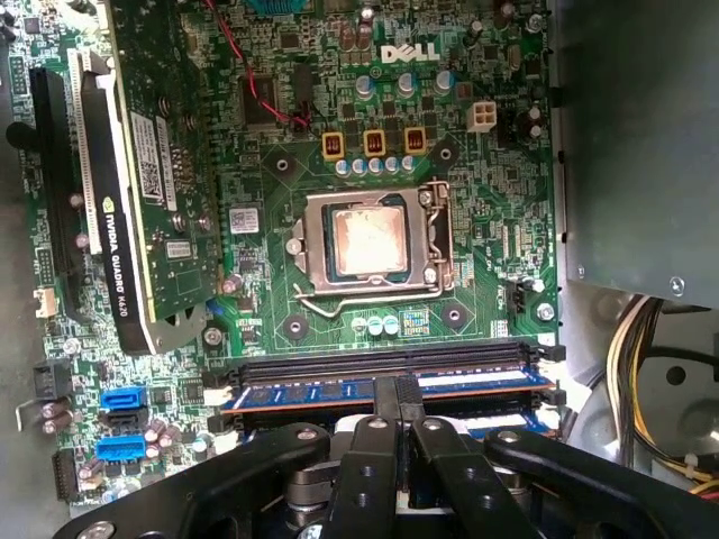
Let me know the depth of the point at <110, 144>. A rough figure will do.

13 centimetres.

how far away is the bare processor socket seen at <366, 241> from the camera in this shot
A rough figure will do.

20 centimetres.

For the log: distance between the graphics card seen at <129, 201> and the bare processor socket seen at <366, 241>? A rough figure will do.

10 centimetres.

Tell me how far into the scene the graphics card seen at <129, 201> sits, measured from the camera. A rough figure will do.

13 centimetres.

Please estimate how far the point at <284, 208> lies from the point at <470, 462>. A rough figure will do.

14 centimetres.

